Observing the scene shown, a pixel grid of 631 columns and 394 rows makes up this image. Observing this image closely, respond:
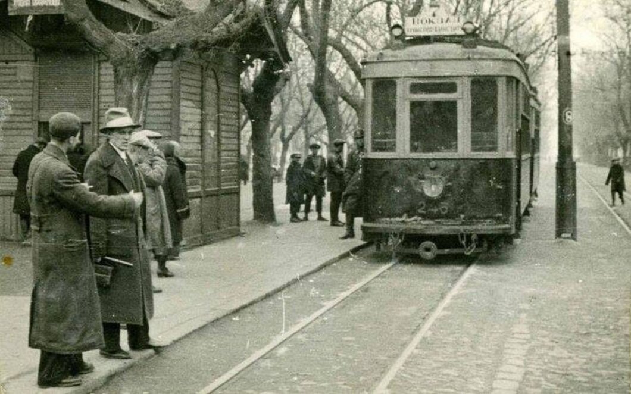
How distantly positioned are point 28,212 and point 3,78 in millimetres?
2802

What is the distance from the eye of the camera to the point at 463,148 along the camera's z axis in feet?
43.7

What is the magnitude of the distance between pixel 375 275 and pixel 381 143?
7.40 feet

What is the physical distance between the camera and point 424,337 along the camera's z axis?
8.16 meters

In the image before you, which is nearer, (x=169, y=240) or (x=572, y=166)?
(x=169, y=240)

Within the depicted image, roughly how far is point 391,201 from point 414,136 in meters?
1.02

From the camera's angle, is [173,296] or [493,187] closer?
[173,296]

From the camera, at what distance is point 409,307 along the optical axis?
32.4 feet

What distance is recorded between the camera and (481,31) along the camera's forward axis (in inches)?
1192

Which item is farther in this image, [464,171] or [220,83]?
[220,83]

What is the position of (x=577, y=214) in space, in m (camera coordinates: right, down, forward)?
(7.14, 0.48, 24.83)

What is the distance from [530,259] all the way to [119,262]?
348 inches

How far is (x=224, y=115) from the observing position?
17.3 meters

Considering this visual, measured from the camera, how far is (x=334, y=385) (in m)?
6.59

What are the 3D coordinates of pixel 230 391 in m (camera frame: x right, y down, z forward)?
(-0.59, 1.36, 6.37)

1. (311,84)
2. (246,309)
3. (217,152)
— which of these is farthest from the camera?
(311,84)

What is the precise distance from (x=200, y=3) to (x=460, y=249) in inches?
282

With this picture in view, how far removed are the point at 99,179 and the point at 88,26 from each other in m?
4.83

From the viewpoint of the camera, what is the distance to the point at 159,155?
1012 cm

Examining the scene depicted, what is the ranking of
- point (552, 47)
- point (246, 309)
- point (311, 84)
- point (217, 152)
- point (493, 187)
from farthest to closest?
point (552, 47) > point (311, 84) > point (217, 152) > point (493, 187) > point (246, 309)

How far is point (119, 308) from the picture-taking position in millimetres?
6965

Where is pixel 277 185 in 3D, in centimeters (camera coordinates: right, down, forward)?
(-208, -64, 5012)

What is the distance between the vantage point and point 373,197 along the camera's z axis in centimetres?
1372
